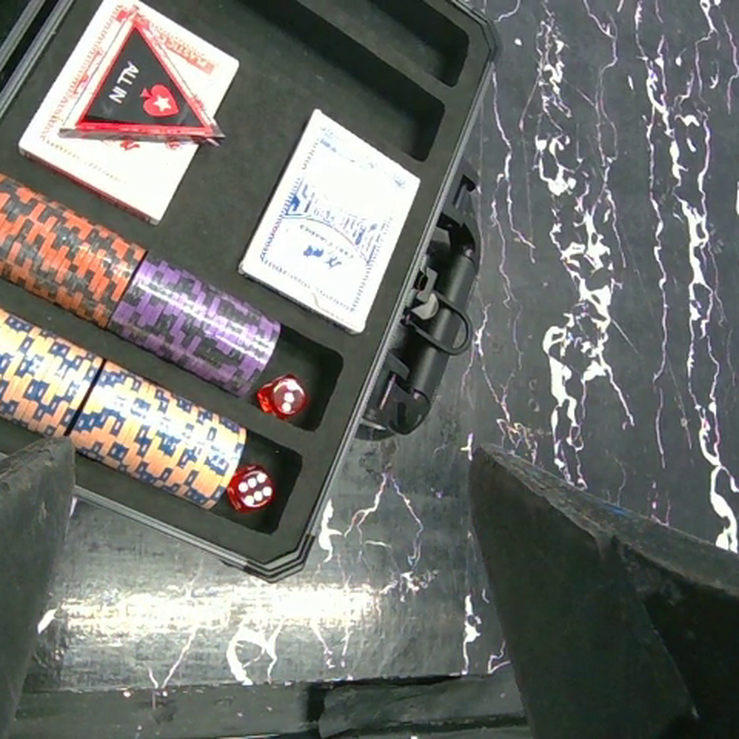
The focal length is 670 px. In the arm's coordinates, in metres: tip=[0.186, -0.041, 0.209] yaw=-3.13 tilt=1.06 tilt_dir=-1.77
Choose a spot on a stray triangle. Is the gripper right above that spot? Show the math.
Stray triangle: at (143, 108)
Going straight down, the gripper lands at: (156, 461)
Offset right in the picture ≈ -0.010 m
Offset up in the picture ≈ 0.152 m
Picture right, in the arm's axes = (cos(yaw), sin(yaw)) = (cos(-3.13), sin(-3.13)) = (-1.000, -0.012)
Picture up, in the arm's axes = (-sin(yaw), cos(yaw)) = (0.012, -1.000)
Move = offset right × picture right + offset up × picture up = -0.010 × (-1.000, -0.012) + 0.152 × (0.012, -1.000) = (0.012, -0.152) m
Target = tip + move = (0.186, -0.041) + (0.012, -0.152) = (0.198, -0.193) m
Distance to move = √(0.012² + (-0.152)²) = 0.152 m
Lined up (within 0.02 m)? 0.152 ≥ 0.02, so no
